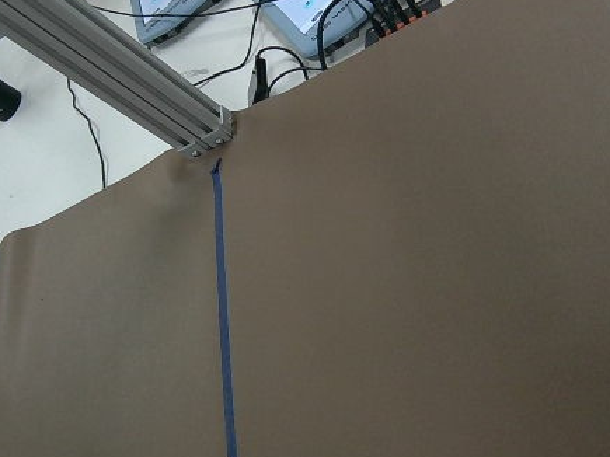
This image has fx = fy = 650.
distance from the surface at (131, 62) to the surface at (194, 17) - 45.3 centimeters
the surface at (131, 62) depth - 56.5 centimeters
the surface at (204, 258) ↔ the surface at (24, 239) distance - 33.0 centimeters
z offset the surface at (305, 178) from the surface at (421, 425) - 14.1 centimeters
